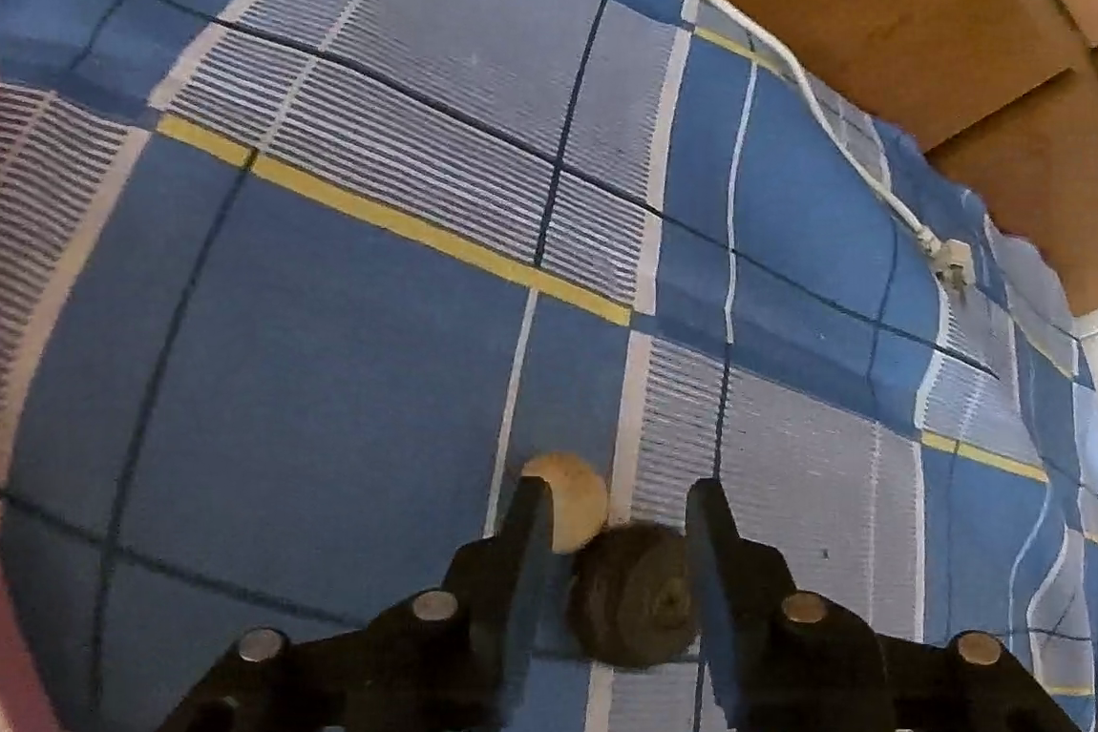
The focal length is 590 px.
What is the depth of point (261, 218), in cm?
13.4
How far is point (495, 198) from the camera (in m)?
0.179
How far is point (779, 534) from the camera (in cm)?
20.0
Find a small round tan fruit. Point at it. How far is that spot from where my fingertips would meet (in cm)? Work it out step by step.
Where the fingertips would meet: pixel (617, 491), depth ≈ 13.1 cm
Small round tan fruit: pixel (578, 491), depth ≈ 14.3 cm
Forward = object depth - fingertip depth = 14.3 - 13.1 = 1.2 cm
Right of the fingertips ≈ -1.0 cm
Down from the fingertips ≈ 0.3 cm
Distance = √(forward² + right² + down²) = √(1.2² + (-1.0)² + 0.3²) = 1.6 cm
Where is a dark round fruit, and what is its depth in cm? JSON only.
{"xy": [631, 611], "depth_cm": 13.8}
